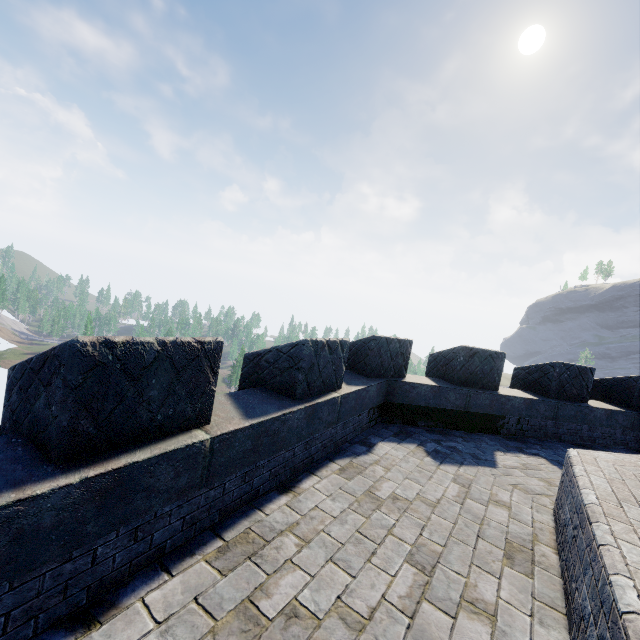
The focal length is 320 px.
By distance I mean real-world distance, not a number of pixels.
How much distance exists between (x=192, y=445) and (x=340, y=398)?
290cm

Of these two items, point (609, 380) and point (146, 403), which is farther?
point (609, 380)

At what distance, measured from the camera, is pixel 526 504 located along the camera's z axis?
499cm

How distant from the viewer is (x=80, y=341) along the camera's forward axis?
2.26 meters

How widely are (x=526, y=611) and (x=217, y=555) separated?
298 cm

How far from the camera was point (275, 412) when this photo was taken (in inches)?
159

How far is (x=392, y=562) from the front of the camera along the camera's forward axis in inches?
131

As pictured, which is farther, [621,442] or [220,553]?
[621,442]

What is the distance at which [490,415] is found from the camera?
809cm

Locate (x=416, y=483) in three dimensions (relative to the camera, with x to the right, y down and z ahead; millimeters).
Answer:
(1516, 2569, 5027)

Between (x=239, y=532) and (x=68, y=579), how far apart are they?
1.51m

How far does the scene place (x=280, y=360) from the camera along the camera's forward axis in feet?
15.9

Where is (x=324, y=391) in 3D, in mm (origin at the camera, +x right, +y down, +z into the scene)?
(74, 1176, 5262)

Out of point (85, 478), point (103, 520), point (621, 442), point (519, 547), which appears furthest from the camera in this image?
point (621, 442)

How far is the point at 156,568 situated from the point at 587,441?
10705 mm

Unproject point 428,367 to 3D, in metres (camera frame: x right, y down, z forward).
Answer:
(3.18, 1.39, 9.38)

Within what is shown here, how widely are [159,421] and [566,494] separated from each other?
507cm

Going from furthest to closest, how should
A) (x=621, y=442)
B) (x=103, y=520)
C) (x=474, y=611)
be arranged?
1. (x=621, y=442)
2. (x=474, y=611)
3. (x=103, y=520)

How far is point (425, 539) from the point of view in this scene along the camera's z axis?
3.78m

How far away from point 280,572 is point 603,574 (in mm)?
2591

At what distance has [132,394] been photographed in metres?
2.62

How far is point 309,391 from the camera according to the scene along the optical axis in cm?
488

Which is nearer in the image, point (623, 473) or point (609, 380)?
point (623, 473)
